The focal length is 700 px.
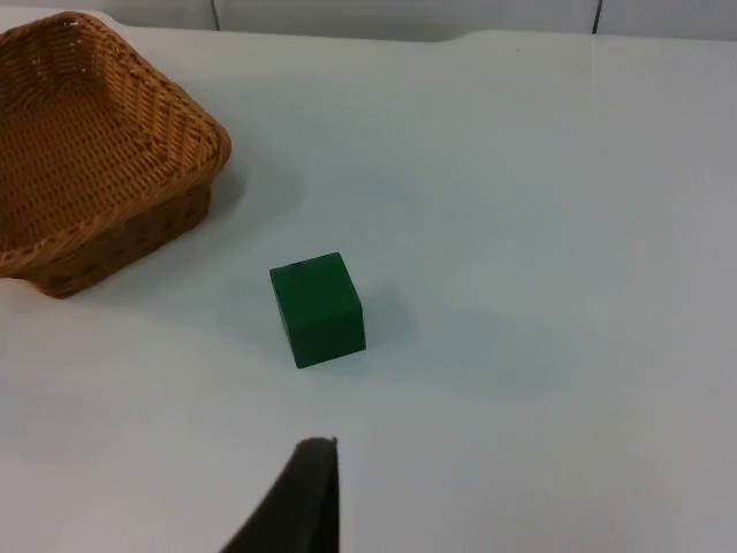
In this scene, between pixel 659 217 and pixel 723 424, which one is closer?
pixel 723 424

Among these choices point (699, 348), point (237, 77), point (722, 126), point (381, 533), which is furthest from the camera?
point (237, 77)

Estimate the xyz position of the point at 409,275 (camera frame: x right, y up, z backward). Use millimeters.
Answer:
(31, 15, -513)

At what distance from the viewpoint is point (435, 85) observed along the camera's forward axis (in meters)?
0.662

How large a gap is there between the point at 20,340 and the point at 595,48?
22.48 inches

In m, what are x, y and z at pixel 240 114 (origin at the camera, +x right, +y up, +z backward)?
(-0.117, 0.167, -0.647)

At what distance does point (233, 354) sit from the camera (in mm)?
475

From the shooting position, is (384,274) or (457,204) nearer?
(384,274)

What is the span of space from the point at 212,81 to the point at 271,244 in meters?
0.234

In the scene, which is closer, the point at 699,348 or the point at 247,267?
the point at 699,348

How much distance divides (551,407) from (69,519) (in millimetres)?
293

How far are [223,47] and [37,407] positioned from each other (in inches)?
16.70

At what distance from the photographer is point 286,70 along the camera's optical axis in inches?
27.15

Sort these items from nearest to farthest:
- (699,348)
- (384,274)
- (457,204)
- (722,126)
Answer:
(699,348)
(384,274)
(457,204)
(722,126)

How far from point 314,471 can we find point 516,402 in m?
0.357

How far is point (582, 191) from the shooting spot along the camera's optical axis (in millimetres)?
561

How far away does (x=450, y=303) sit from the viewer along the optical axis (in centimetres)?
49.5

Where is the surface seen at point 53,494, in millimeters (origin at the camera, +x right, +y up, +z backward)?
(-184, -117, -417)

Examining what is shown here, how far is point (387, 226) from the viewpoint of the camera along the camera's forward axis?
0.546 meters

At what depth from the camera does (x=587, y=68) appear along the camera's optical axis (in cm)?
66.9

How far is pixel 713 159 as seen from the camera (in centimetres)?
57.8

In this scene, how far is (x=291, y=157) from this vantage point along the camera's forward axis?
0.605 metres

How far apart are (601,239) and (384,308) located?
174 mm
